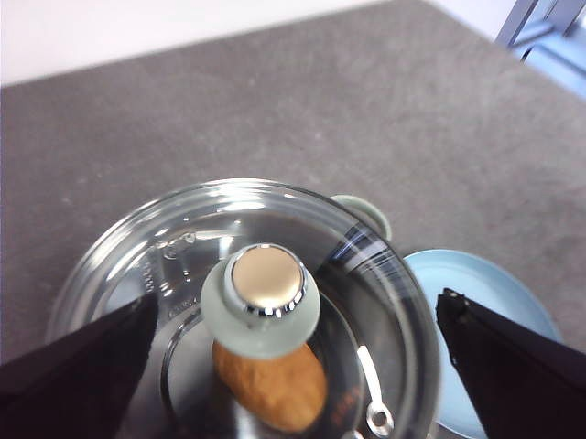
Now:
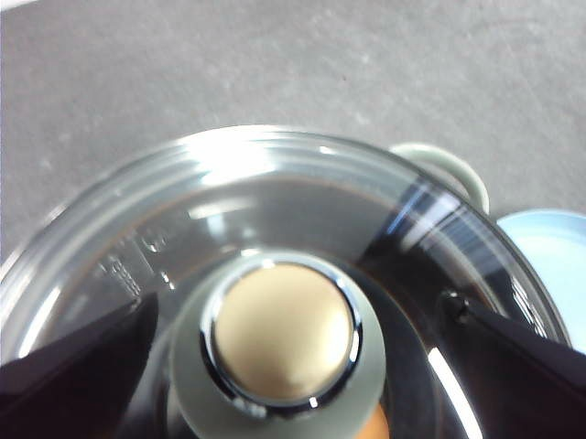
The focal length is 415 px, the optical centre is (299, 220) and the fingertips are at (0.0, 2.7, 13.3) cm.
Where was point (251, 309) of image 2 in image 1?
[252, 265]
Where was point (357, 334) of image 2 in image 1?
[304, 288]
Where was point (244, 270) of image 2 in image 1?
[249, 248]
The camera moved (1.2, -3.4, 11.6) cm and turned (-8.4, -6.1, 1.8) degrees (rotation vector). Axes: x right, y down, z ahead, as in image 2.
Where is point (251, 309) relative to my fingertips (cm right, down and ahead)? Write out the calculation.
In image 1: (252, 265)
Lens distortion: small
Corrected for the turn = (252, 265) rotated by (8.4, 6.1, -1.8) degrees = (297, 205)
Parallax in y = 205 - 309 = -104 px
Pixels from centre = 205 - 220 = -15 px
Depth = (focal length * move down - pixels from centre * move ahead) / parallax = (415 * (-3.4) - (-15) * 11.6) / (-104) = (-1411 - (-174)) / (-104) = -1237 / (-104) = 11.9 cm
Right of the camera = (x - centre x) * depth / focal length = (251 - 299) * 11.9 / 415 = -1.4 cm
Down from the camera = (y - centre y) * depth / focal length = (309 - 220) * 11.9 / 415 = 2.6 cm
Offset = (right, down, depth) - fingertips = (-1.4, 2.6, 11.9) - (0.0, 2.7, 13.3) = (-1.4, -0.1, -1.4) cm
Between the fingers? yes
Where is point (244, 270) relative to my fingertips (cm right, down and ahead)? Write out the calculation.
In image 1: (249, 248)
Lens distortion: small
Corrected for the turn = (249, 248) rotated by (8.4, 6.1, -1.8) degrees = (293, 188)
Parallax in y = 188 - 270 = -82 px
Pixels from centre = 188 - 220 = -32 px
Depth = (focal length * move down - pixels from centre * move ahead) / parallax = (415 * (-3.4) - (-32) * 11.6) / (-82) = (-1411 - (-371.2)) / (-82) = -1039.8 / (-82) = 12.7 cm
Right of the camera = (x - centre x) * depth / focal length = (244 - 299) * 12.7 / 415 = -1.7 cm
Down from the camera = (y - centre y) * depth / focal length = (270 - 220) * 12.7 / 415 = 1.5 cm
Offset = (right, down, depth) - fingertips = (-1.7, 1.5, 12.7) - (0.0, 2.7, 13.3) = (-1.7, -1.2, -0.6) cm
Between the fingers? maybe
